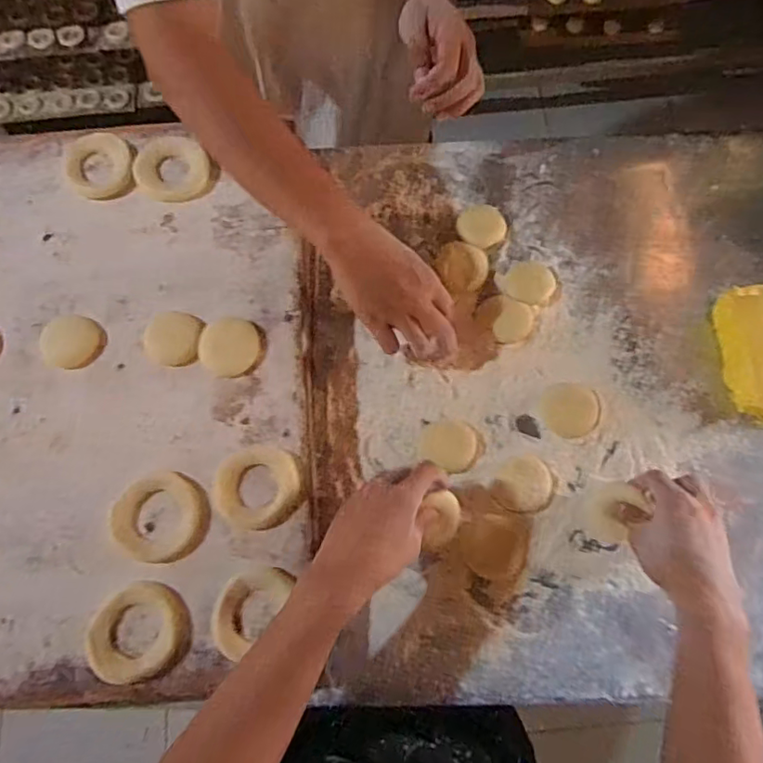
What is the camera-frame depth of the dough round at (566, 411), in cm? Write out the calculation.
Edge pixels: (540, 411), (601, 411)
Real size across the view ≈ 6.6 cm
Apparent size = 601 − 540 = 61 px
Focal length ≈ 560 px
Distance from the camera = focal length × real size ÷ apparent size = 560 × 6.6 ÷ 61 = 60.6 cm
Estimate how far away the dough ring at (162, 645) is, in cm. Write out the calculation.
Edge pixels: (86, 633), (191, 633)
Real size across the view ≈ 9.4 cm
Apparent size = 191 − 86 = 105 px
Distance from the camera = focal length × real size ÷ apparent size = 560 × 9.4 ÷ 105 = 50.1 cm
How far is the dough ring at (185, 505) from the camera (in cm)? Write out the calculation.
Edge pixels: (109, 517), (210, 517)
Real size across the view ≈ 9.6 cm
Apparent size = 210 − 109 = 101 px
Distance from the camera = focal length × real size ÷ apparent size = 560 × 9.6 ÷ 101 = 53.2 cm
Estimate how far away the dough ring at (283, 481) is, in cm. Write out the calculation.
Edge pixels: (212, 488), (304, 488)
Real size across the view ≈ 8.8 cm
Apparent size = 304 − 212 = 92 px
Distance from the camera = focal length × real size ÷ apparent size = 560 × 8.8 ÷ 92 = 53.6 cm
